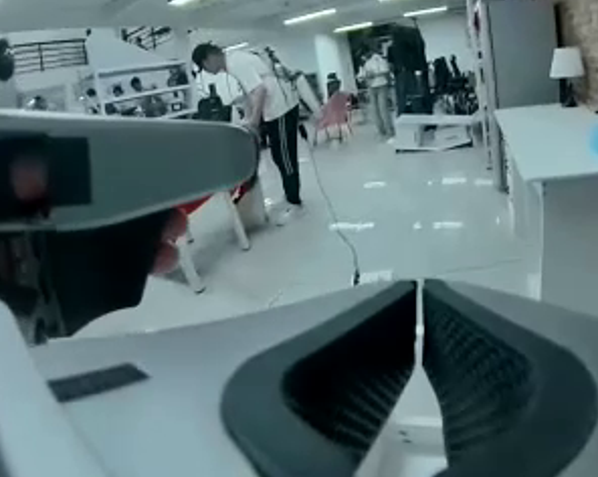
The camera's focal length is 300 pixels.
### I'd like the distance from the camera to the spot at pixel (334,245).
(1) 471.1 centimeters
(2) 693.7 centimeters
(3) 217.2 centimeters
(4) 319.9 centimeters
(3)

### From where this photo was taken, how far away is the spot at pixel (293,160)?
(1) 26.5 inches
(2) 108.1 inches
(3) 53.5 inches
(2)

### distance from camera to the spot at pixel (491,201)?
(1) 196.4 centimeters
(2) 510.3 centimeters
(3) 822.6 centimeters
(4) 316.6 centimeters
(1)

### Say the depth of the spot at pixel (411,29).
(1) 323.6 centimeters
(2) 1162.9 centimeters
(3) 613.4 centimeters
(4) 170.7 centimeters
(1)

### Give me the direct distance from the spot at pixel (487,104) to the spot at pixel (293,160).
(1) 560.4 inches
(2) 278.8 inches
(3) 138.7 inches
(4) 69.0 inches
(4)

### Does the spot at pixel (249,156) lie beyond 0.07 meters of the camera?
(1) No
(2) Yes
(2)

